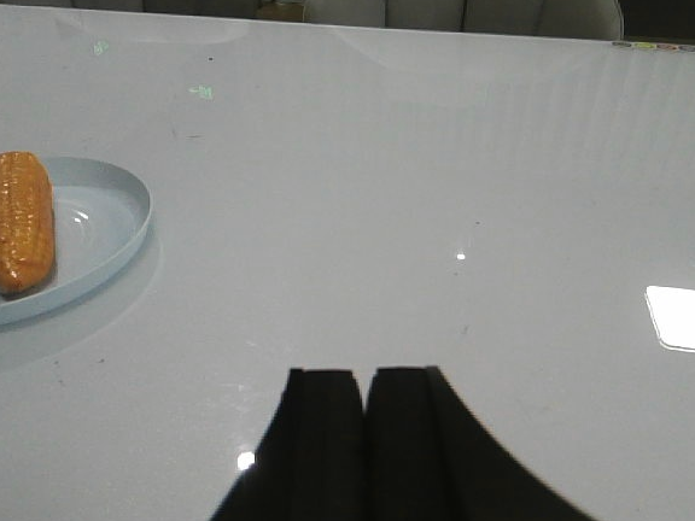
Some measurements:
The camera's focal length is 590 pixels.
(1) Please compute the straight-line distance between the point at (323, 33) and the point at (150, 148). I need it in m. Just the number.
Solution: 0.388
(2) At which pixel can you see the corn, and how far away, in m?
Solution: (16, 222), 0.361 m
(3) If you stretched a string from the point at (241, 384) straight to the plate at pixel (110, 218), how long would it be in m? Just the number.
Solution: 0.197
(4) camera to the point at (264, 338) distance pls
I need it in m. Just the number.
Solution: 0.335
